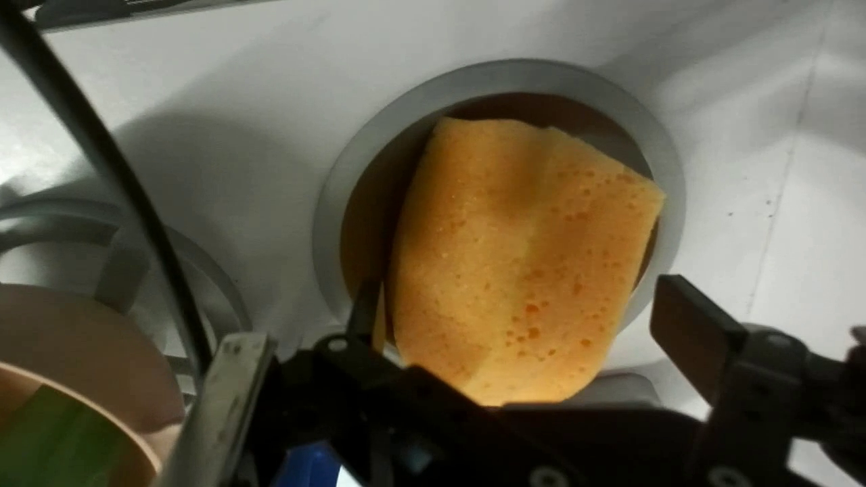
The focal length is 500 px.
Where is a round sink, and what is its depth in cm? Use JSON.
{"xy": [666, 155], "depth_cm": 20.3}
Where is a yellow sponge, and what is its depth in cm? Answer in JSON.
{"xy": [521, 258], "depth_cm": 18.0}
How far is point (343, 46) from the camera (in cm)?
17.6
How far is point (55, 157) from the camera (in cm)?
19.2
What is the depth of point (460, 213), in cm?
18.6
